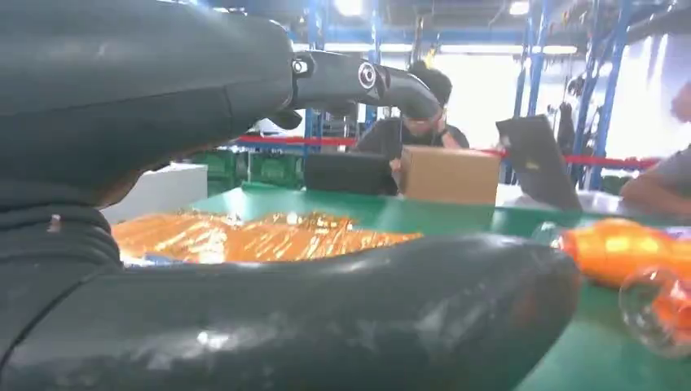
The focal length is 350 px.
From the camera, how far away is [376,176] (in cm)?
88.2

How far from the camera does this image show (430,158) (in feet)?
2.719

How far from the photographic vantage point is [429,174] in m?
0.830
